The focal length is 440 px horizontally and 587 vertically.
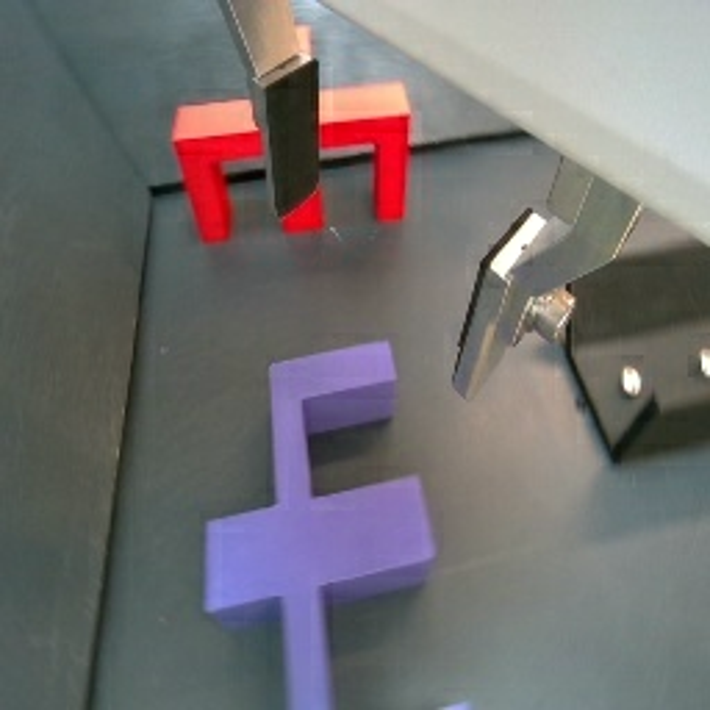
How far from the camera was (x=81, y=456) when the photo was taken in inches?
8.87

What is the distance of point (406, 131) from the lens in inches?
11.45

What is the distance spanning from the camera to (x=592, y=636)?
7.94 inches

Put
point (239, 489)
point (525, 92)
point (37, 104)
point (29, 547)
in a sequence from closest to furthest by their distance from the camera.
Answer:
point (525, 92)
point (29, 547)
point (239, 489)
point (37, 104)

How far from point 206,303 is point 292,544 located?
0.520 ft

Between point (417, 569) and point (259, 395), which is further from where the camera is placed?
point (259, 395)

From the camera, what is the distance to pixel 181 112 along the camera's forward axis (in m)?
0.292

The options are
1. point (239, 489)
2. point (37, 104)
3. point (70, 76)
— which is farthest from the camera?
point (70, 76)

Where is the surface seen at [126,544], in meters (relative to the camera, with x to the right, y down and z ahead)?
(-0.116, 0.074, 0.227)

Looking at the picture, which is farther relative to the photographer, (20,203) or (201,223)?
(201,223)

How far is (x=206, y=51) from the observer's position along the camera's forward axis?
346 mm

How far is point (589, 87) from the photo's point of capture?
0.060m

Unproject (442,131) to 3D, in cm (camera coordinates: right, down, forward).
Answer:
(8.1, -14.5, 36.8)

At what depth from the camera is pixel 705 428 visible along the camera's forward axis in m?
0.226

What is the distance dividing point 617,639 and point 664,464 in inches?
3.29

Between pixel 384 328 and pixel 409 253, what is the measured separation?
0.057m

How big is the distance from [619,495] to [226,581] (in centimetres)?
20.5

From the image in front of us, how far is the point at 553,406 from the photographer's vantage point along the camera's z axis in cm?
25.8

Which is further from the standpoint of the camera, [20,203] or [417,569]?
[20,203]

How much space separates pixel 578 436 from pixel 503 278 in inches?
6.77

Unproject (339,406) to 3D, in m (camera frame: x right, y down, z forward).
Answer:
(-0.004, 0.020, 0.241)

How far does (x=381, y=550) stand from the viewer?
19.3 centimetres
